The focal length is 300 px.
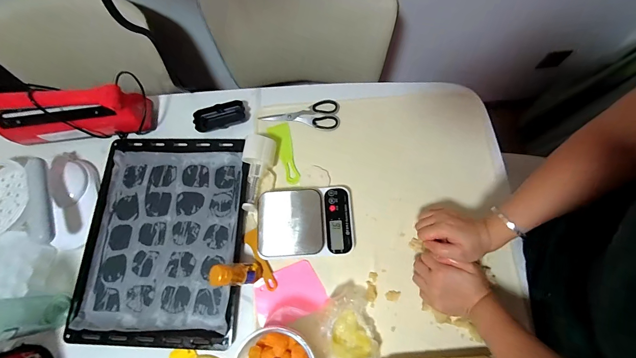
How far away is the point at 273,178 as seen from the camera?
61.0cm

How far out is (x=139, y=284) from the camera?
564mm

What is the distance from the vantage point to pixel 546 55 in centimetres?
108.9

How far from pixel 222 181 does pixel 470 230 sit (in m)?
0.466

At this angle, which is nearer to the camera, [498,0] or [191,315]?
[191,315]

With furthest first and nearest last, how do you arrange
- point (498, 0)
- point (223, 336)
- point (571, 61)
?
point (571, 61), point (498, 0), point (223, 336)

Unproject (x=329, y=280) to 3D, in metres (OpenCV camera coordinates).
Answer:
(0.021, 0.189, 0.550)

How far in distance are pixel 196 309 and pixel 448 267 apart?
449 mm

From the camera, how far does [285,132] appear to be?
0.639m

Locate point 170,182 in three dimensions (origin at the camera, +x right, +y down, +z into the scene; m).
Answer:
(-0.310, 0.007, 0.622)

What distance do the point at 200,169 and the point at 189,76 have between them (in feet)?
1.602

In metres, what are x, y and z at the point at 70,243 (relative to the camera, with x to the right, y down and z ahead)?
(-0.484, 0.125, 0.580)

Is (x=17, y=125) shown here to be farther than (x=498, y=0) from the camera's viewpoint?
No

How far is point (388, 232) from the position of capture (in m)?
0.572

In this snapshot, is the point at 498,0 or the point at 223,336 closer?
the point at 223,336

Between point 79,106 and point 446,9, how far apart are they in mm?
903

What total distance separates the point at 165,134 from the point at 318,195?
0.382 metres

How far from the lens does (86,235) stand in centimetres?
59.1

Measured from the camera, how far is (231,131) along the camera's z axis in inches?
25.52

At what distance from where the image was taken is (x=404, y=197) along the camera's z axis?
59.6 cm

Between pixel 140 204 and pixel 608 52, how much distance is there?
1.507 meters

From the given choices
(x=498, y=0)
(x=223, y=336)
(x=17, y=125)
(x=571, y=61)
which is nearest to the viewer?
(x=223, y=336)

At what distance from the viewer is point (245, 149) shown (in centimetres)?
57.1
